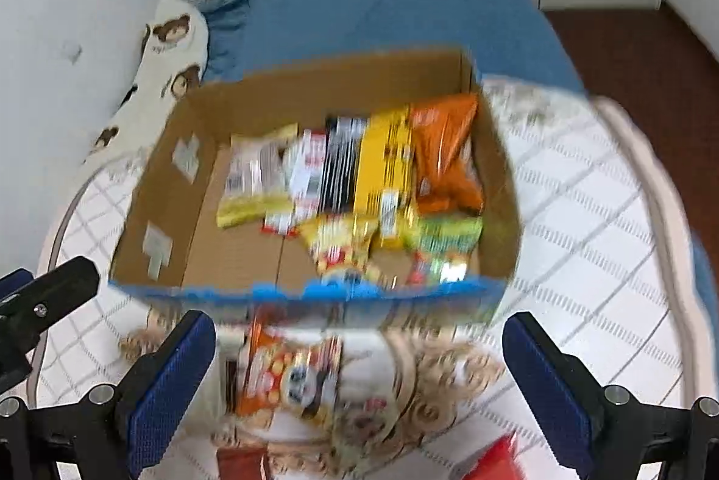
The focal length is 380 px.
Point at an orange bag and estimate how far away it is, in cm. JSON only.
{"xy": [443, 121], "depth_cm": 34.8}
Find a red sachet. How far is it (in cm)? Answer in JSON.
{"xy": [493, 471], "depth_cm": 22.2}
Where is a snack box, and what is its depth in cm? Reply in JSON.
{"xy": [175, 259], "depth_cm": 38.3}
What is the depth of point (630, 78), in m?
1.27
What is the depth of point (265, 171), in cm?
39.5
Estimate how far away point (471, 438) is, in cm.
26.2
